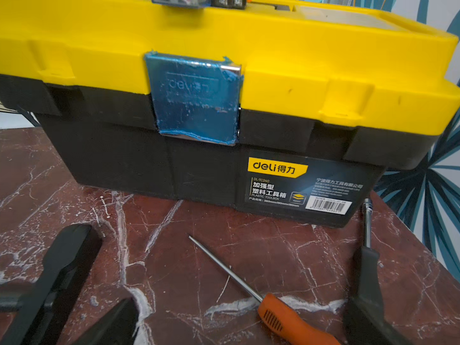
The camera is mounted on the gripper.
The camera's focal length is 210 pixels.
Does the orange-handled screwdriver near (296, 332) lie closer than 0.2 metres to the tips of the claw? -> Yep.
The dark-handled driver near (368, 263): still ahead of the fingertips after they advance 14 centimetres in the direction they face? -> Nope.
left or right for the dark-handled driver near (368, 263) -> Confirmed: right.
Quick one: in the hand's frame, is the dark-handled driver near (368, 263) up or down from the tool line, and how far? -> Shift 0.064 metres down.
